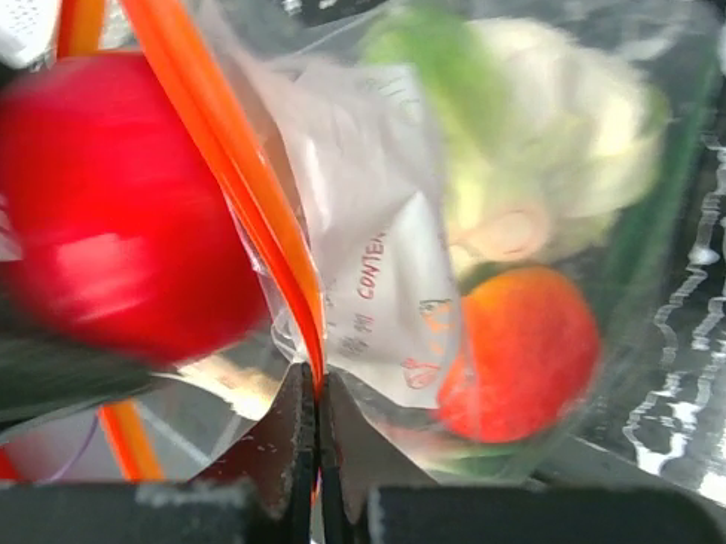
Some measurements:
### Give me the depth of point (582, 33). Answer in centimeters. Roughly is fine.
28 centimeters

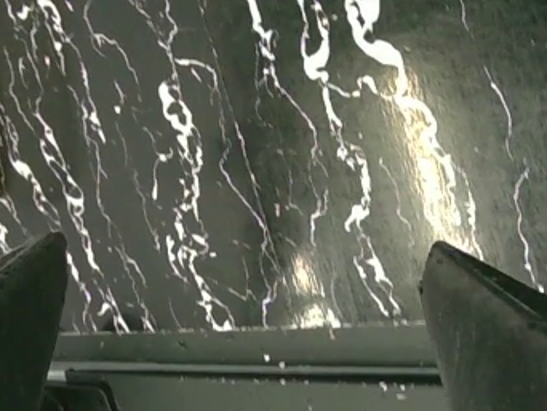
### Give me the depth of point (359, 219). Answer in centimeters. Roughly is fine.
41 centimeters

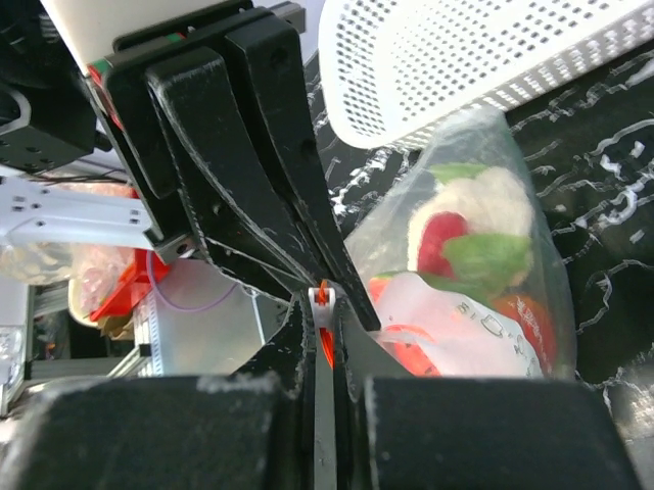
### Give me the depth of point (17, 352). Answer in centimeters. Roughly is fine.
188 centimeters

